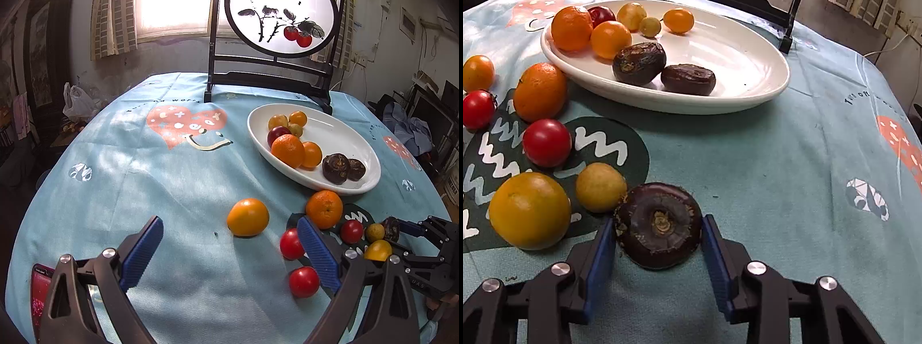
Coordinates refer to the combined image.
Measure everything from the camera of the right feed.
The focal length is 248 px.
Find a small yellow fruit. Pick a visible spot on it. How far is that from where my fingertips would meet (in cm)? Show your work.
Where the fingertips would meet: pixel (662, 227), depth ≈ 12.9 cm
Small yellow fruit: pixel (601, 187), depth ≈ 12.1 cm
Ahead = object depth - fingertip depth = 12.1 - 12.9 = -0.8 cm
Right of the fingertips ≈ -3.0 cm
Down from the fingertips ≈ -2.3 cm
Straight-line distance = √(ahead² + right² + down²) = √((-0.8)² + (-3.0)² + (-2.3)²) = 3.9 cm
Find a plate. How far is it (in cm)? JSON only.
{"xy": [743, 98], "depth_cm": 15.6}
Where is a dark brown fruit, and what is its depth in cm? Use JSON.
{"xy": [659, 229], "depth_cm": 11.3}
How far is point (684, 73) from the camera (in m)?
0.18
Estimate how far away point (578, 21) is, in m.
0.19
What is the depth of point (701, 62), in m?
0.25
